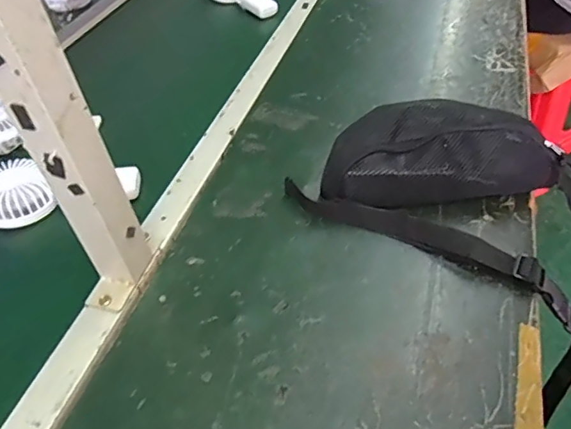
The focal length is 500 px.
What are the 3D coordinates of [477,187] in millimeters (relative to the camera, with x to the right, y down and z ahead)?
(226, -31, 572)

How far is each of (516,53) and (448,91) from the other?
15.3 cm

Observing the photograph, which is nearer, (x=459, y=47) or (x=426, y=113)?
(x=426, y=113)

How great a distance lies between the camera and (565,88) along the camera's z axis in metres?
1.230

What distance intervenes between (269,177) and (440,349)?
299 millimetres

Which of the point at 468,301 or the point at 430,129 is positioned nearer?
the point at 468,301

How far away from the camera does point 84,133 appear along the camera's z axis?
1.405 ft

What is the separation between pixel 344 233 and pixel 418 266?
0.303 feet

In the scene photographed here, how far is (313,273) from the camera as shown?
537mm

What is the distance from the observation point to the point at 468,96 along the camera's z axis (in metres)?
0.729

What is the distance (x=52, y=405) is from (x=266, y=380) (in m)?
0.185

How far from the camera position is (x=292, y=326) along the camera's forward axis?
1.631 feet

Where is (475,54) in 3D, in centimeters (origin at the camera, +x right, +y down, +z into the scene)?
(32.0, -27.0, 80.4)

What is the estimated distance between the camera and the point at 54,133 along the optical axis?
0.400 meters

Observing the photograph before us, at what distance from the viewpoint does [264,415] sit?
44.2 centimetres

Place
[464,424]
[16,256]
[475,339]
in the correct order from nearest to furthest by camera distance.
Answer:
[464,424] < [475,339] < [16,256]

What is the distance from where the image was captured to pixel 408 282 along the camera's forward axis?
1.694ft

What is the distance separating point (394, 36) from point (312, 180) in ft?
1.275

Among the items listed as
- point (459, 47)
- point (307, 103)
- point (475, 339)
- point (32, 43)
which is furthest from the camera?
point (459, 47)

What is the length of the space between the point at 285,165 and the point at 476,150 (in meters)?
0.241

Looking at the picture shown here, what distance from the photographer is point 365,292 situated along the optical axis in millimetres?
511

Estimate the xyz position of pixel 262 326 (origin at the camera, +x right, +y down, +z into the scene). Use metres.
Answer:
(-0.022, 0.110, 0.503)

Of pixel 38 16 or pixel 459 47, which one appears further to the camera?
pixel 459 47
